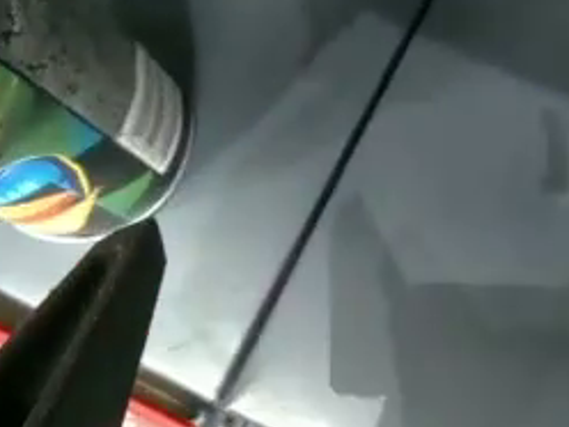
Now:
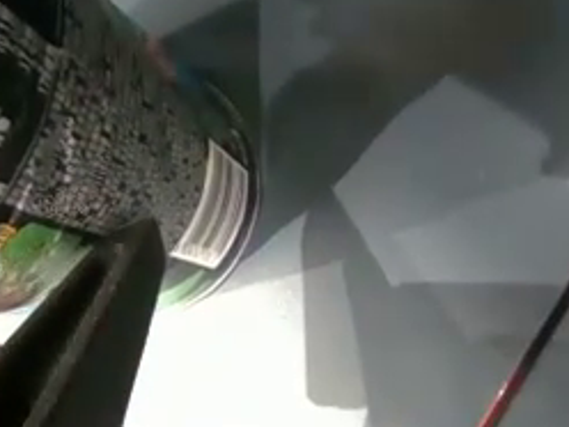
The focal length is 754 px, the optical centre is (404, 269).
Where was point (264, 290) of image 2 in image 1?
hidden
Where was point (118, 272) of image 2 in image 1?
on the gripper
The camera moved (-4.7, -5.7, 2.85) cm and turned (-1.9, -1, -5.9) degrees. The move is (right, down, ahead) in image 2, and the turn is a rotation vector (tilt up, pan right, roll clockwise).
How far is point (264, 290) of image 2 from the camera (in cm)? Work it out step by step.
In image 1: hidden, so can't triangulate
Depth ≈ 20.6 cm
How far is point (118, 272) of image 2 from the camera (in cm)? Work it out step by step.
In image 1: it moves with the camera, so can't triangulate
Depth ≈ 10.3 cm
